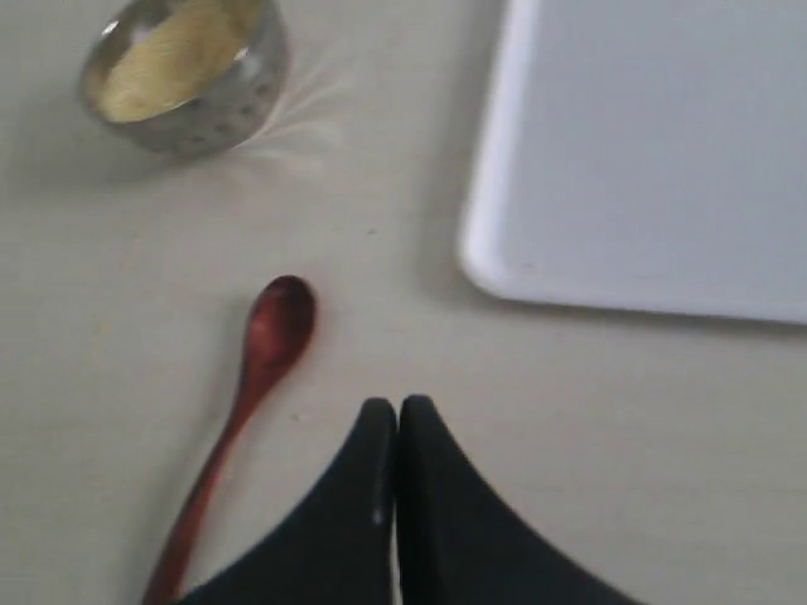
In the end effector's own frame, reaching the shiny metal bowl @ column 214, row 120 takes a move of 10.5 centimetres left, 3.0 centimetres up and 27.4 centimetres forward.
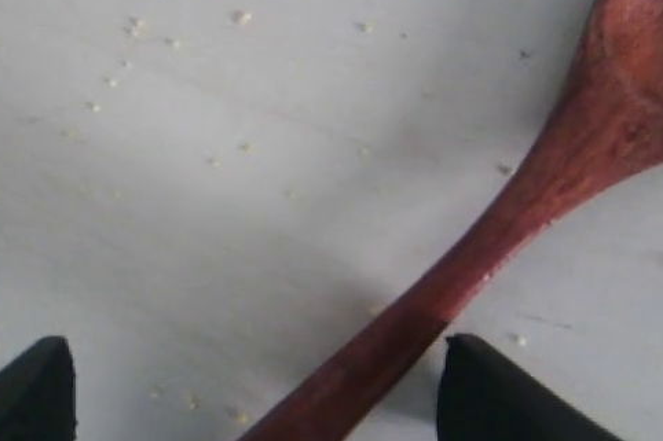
In the end effector's own frame, reaching the wooden spoon @ column 629, row 113 takes a move of 6.3 centimetres right, 4.6 centimetres up and 1.3 centimetres forward.
